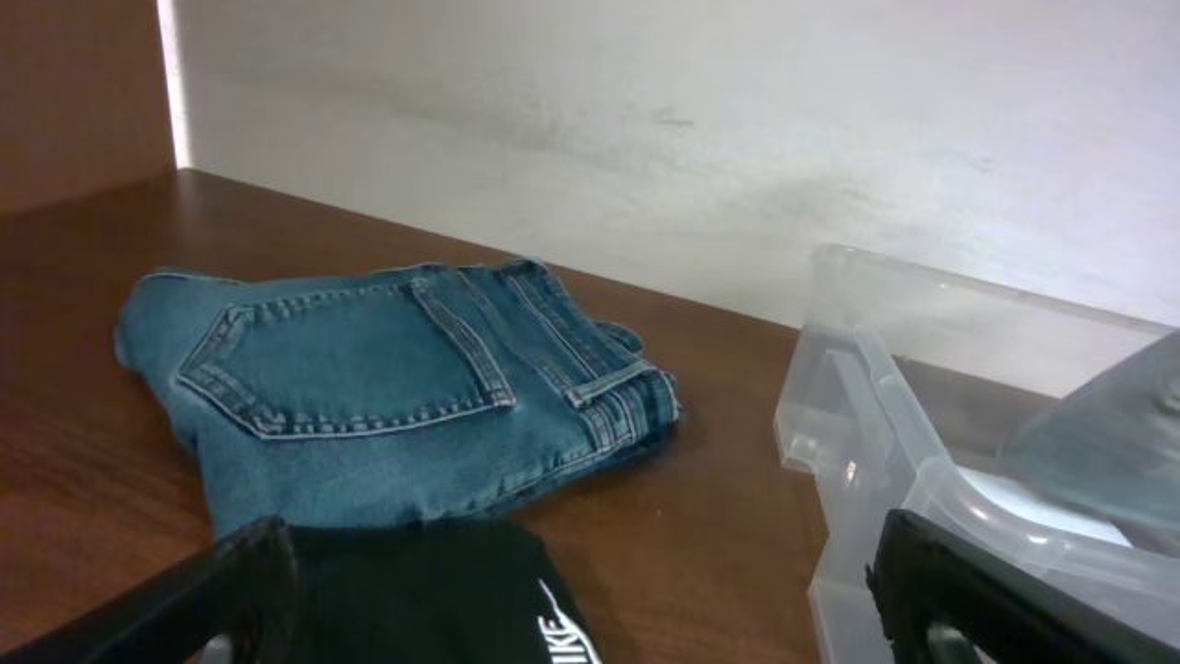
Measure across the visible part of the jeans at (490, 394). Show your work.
Real size ≈ 28.0 cm
Edges: (160, 403), (673, 390)
Size in the image = √((673 − 160)² + (403 − 390)²) = 513 px
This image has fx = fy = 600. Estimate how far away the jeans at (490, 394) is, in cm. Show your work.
Depth = focal length × real size / size in the image = 600 × 28.0 / 513 = 32.7 cm
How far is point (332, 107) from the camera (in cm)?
61.5
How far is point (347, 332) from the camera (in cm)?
34.4
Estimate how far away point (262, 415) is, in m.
0.27
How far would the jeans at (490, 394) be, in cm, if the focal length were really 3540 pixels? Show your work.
Depth = focal length × real size / size in the image = 3540 × 28.0 / 513 = 193.2 cm
